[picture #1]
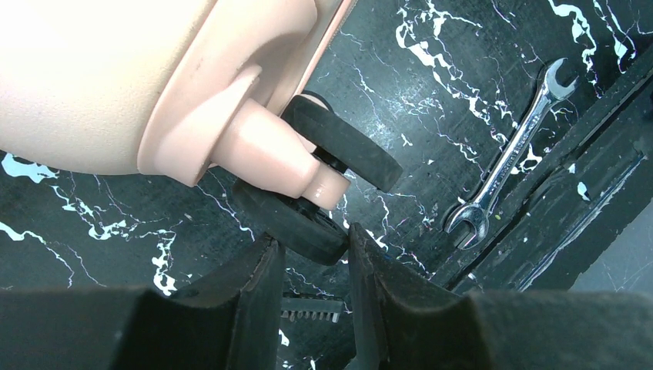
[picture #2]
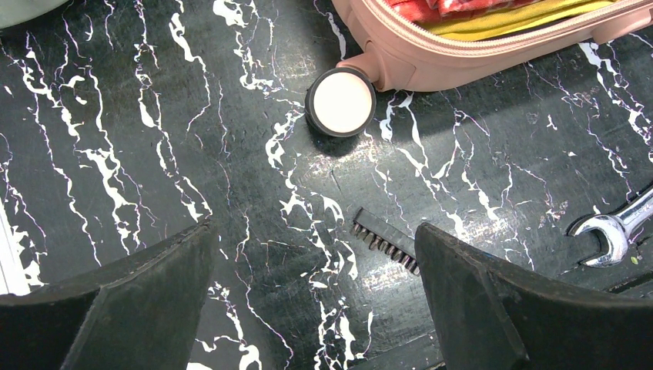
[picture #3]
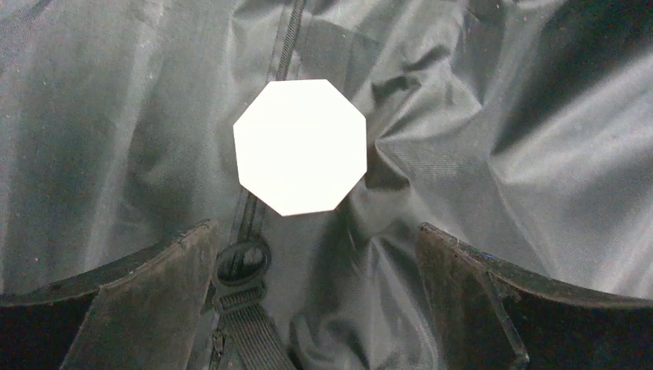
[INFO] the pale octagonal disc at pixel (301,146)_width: 6.4 centimeters
